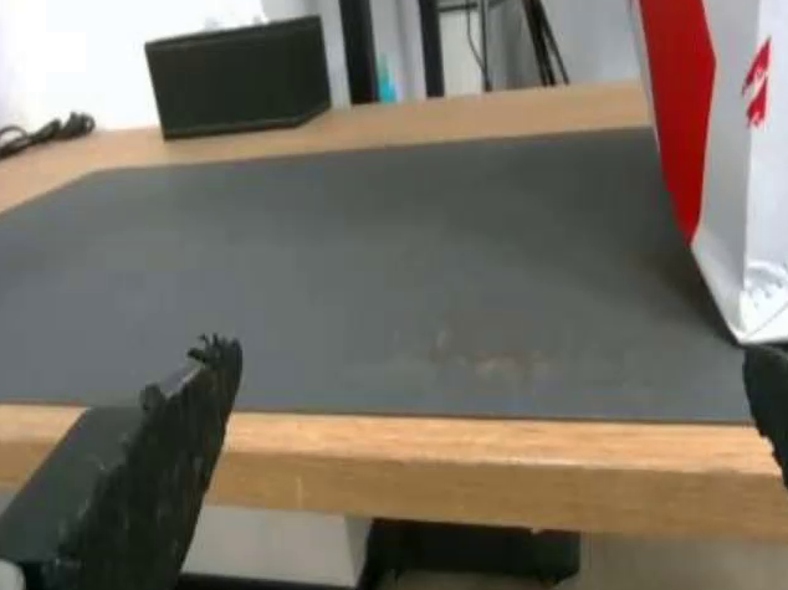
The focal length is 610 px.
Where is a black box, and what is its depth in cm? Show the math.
Position in the image: (259, 76)
Edges: (154, 93), (326, 67)
Size in the image = sqrt((326 - 154)^2 + (93 - 67)^2) = 174 px
Actual size ≈ 22.7 cm
Distance from the camera = focal length * actual size / size in the image = 610 * 22.7 / 174 = 79.6 cm
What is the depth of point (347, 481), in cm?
26.1
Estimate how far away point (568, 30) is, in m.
2.856
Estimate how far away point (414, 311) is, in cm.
33.1
